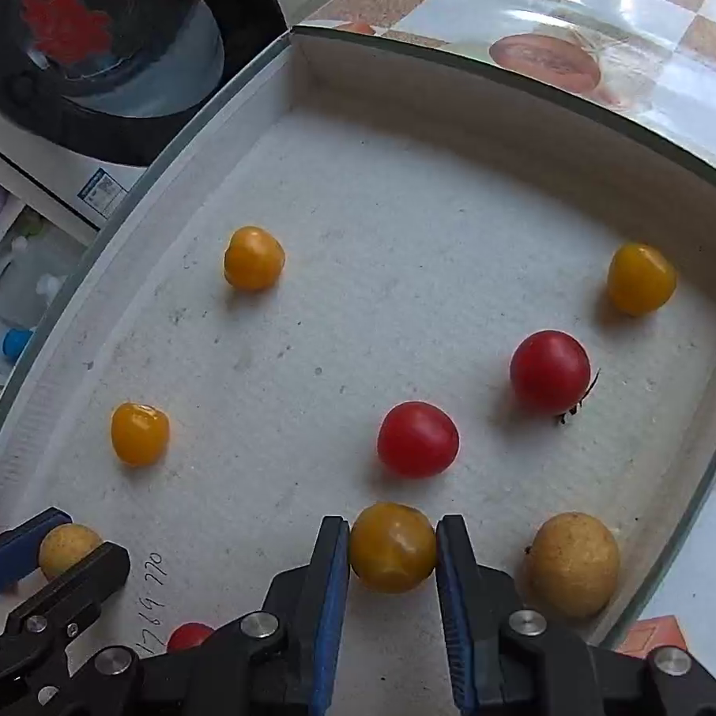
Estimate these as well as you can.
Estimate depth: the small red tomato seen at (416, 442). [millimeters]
Approx. 125 mm.
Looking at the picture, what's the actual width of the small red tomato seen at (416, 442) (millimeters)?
Approx. 21 mm.
